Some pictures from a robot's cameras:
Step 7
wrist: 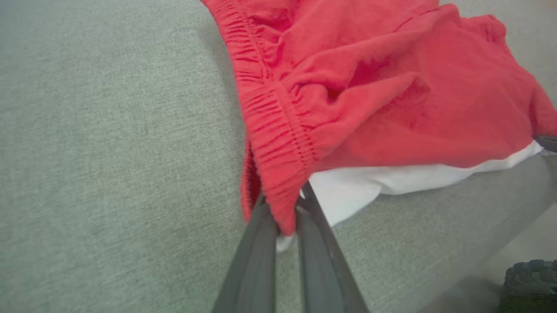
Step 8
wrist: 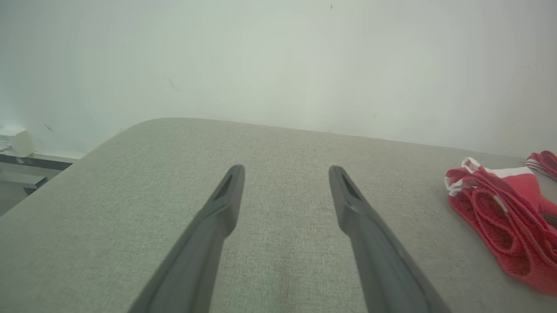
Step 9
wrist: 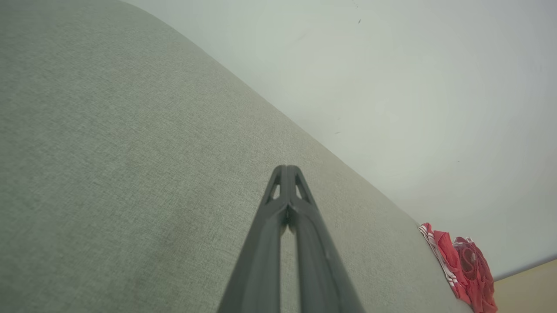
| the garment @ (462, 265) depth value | 492 millimetres |
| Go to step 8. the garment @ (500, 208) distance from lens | 199 millimetres |
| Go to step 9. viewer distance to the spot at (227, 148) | 247 millimetres |
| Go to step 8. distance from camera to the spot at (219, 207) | 81 millimetres |
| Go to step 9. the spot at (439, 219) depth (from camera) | 855 millimetres |
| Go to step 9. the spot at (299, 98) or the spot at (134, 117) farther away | the spot at (299, 98) |
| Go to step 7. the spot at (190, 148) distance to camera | 115 millimetres |
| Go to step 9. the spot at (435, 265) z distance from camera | 459 millimetres |
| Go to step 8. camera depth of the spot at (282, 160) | 318 millimetres |
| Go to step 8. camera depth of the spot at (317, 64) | 546 millimetres |
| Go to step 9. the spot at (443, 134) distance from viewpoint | 644 millimetres |
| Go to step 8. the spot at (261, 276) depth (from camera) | 179 millimetres |
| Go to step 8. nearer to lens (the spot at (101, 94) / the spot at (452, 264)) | the spot at (452, 264) |
